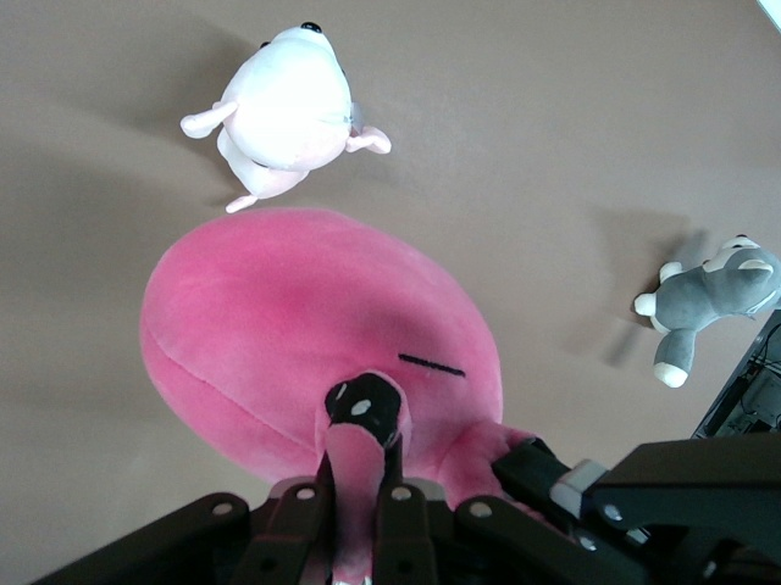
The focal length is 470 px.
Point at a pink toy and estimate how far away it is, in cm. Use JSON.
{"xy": [275, 305], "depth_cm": 17.9}
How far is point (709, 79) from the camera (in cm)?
70.5
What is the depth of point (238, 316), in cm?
17.9
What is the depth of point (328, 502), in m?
0.119
